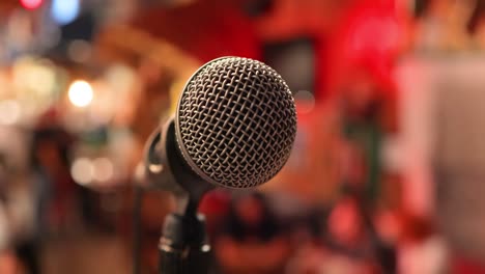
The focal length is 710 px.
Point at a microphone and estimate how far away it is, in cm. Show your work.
Location: (224, 130)
Edges: (151, 186), (285, 83)
Span in the image = √((285 - 151)² + (186 - 83)²) = 169 px
True span ≈ 6.8 cm
Distance from the camera = focal length · true span / span in the image = 710 · 6.8 / 169 = 28.6 cm
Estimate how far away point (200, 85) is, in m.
0.288
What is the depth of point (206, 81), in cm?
28.7
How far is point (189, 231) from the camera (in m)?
0.304
